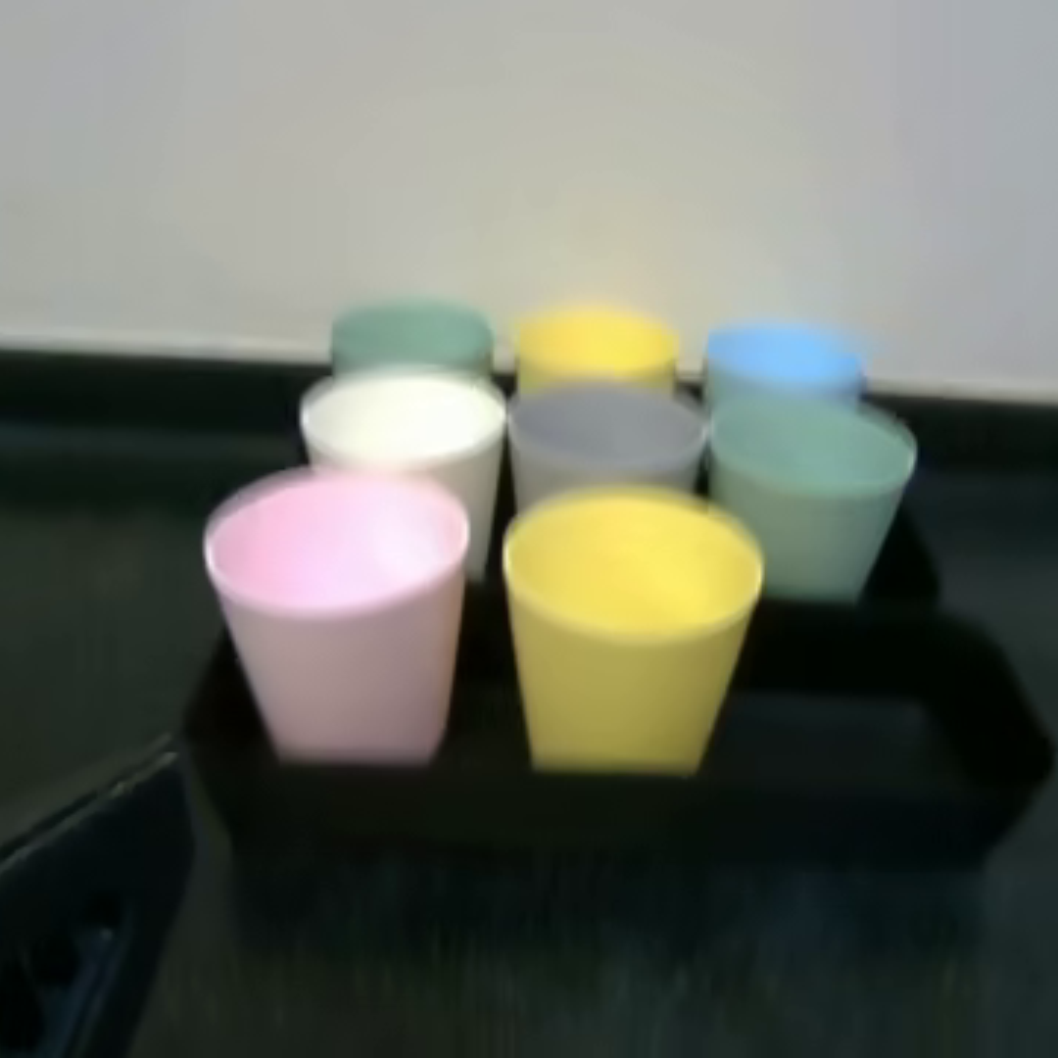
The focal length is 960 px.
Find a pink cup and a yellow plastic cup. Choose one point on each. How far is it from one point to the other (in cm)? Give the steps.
Pink cup: at (336, 545), depth ≈ 30.0 cm
Yellow plastic cup: at (630, 559), depth ≈ 31.5 cm
Offset in the image plane ≈ 9.3 cm
Depth offset = 31.5 − 30.0 = 1.5 cm
Total distance = √(offset in the image plane² + depth offset²) = √(9.3² + 1.5²) = 9.4 cm
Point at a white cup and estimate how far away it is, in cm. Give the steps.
Position in the image: (395, 421)
Opposite edges: (309, 453), (499, 479)
Span in pixels = √((499 − 309)² + (479 − 453)²) = 192 px
True span ≈ 7.0 cm
Distance from the camera = focal length × true span / span in pixels = 960 × 7.0 / 192 = 35.0 cm
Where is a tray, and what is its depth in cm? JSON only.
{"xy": [903, 789], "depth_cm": 26.9}
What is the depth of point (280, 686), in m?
0.268
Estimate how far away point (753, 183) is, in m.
0.443
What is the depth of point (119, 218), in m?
0.447
